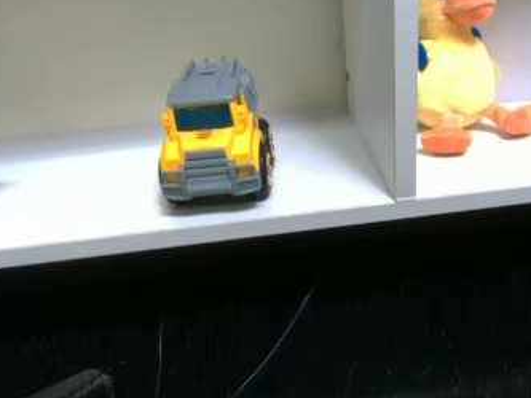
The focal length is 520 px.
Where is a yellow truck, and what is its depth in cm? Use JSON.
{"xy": [216, 163], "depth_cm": 29.1}
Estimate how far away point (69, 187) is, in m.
0.352
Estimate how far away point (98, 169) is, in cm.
37.4
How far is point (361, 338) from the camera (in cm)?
34.1
